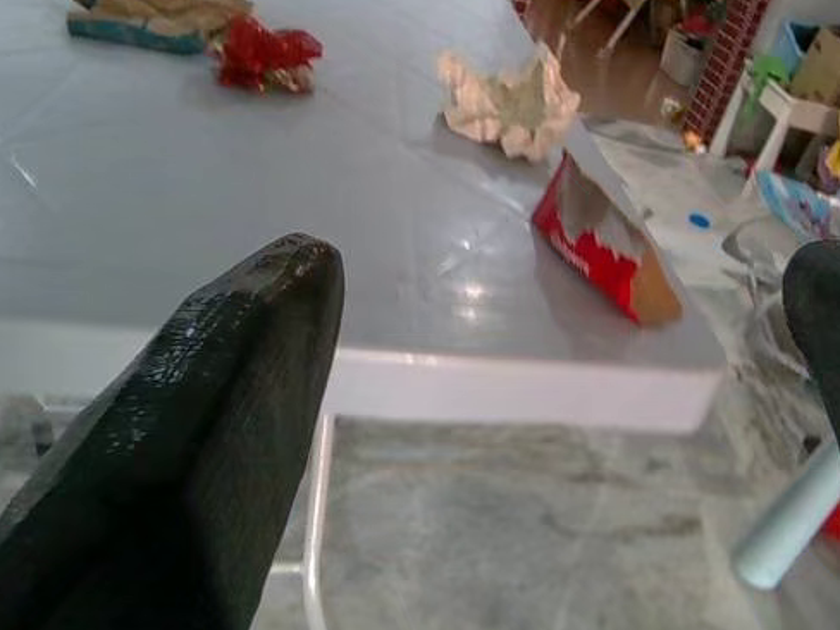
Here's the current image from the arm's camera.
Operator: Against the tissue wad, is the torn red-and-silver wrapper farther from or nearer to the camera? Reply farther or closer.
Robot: closer
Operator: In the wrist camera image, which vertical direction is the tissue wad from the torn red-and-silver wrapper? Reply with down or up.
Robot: up
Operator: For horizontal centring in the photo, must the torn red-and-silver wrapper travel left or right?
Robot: left
